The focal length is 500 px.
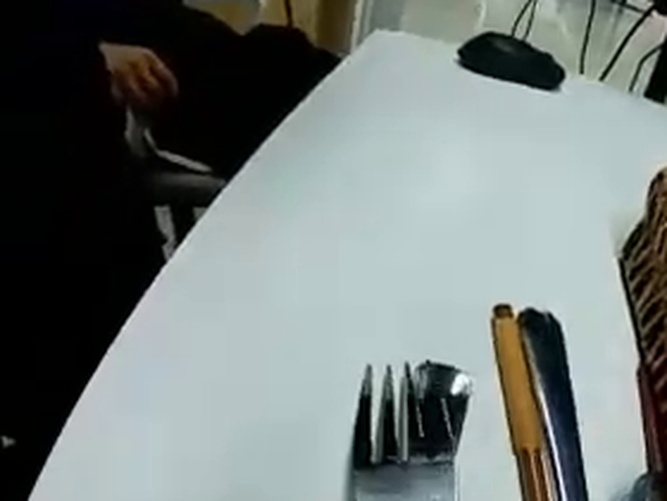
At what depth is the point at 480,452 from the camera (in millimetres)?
142

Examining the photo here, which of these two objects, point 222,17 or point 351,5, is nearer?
point 222,17

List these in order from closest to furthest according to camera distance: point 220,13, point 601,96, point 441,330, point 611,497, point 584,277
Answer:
point 611,497 < point 441,330 < point 584,277 < point 601,96 < point 220,13

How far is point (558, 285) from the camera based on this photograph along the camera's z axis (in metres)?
0.206

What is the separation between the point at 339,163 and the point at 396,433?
0.170 metres

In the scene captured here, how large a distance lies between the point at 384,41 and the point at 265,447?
0.447 metres

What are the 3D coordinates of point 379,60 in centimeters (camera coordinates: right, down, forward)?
(3.6, -17.2, 43.0)

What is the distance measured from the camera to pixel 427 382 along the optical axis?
6.15 inches

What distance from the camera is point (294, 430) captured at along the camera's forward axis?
0.480ft

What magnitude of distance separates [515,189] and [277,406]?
186 millimetres

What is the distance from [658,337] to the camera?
0.547 ft

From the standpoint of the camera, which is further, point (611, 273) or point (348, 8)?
point (348, 8)

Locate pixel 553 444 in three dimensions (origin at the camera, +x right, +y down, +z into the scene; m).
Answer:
(0.071, 0.061, 0.142)

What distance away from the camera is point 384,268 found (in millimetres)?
207

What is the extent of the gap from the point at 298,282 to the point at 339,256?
0.023 meters

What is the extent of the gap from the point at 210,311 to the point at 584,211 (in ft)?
0.674

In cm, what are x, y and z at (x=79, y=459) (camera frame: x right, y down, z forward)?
(-8.2, 5.9, 13.4)

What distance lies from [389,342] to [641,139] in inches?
13.19

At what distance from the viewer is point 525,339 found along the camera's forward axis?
0.583 feet

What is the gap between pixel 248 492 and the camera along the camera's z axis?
0.129 metres

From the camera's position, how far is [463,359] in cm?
17.1

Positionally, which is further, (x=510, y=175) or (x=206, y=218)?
(x=510, y=175)

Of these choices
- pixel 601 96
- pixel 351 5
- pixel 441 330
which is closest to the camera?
pixel 441 330
